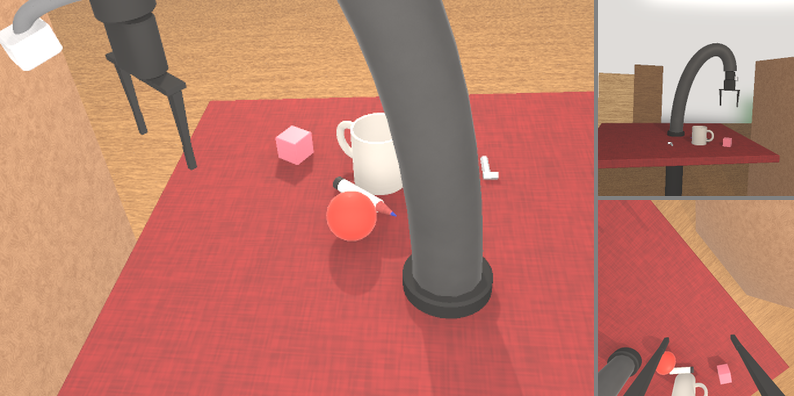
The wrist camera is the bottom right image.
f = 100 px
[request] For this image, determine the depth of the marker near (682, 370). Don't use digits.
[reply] Thirty-two centimetres
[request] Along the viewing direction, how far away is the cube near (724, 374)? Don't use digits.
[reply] Thirty centimetres
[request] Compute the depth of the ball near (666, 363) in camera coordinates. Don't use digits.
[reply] Twenty-eight centimetres
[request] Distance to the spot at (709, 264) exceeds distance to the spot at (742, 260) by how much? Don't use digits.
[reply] Thirty-seven centimetres
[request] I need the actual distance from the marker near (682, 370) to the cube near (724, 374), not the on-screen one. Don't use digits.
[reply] Thirteen centimetres
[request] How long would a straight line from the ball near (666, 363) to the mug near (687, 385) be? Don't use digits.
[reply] Ten centimetres
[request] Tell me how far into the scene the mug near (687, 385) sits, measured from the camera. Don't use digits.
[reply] Thirty centimetres
